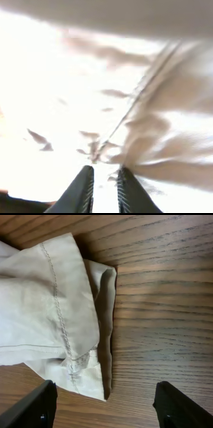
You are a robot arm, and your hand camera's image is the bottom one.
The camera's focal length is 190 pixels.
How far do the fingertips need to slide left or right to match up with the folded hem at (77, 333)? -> Left 0.022 meters.
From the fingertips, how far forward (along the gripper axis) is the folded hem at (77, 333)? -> ~0.064 meters.
